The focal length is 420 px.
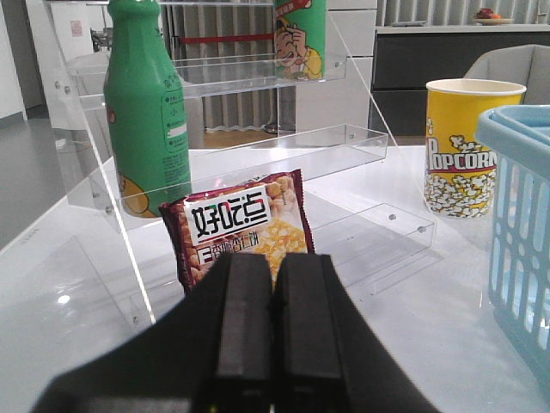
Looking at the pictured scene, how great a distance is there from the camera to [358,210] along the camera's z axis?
625mm

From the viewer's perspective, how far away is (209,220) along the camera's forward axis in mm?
352

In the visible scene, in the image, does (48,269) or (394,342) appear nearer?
(394,342)

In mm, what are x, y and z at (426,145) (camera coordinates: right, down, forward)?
(213, -58, 596)

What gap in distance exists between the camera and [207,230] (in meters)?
0.352

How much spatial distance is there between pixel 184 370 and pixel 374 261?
1.472 feet

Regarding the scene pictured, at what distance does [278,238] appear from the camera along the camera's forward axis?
391mm

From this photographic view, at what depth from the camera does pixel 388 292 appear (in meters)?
0.436

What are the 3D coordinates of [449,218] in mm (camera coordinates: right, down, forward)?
(241, 44, 590)

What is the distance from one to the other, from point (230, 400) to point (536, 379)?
0.349m

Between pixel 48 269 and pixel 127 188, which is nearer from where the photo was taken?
pixel 127 188

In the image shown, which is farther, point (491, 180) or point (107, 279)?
point (491, 180)

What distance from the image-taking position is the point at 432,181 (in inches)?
23.47

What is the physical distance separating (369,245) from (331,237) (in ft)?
0.165

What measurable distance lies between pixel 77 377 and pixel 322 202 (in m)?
0.601

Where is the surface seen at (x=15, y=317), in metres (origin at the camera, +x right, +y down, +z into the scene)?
(-0.251, 0.126, 0.410)

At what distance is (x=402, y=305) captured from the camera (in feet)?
1.365

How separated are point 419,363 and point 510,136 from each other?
0.191 metres

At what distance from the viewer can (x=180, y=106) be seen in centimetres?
36.2

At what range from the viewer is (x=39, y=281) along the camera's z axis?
46.8 centimetres

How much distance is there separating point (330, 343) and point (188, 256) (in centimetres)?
28.3

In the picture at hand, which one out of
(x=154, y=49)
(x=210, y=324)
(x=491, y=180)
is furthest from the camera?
(x=491, y=180)

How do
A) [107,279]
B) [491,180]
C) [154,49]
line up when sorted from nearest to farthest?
[154,49] < [107,279] < [491,180]
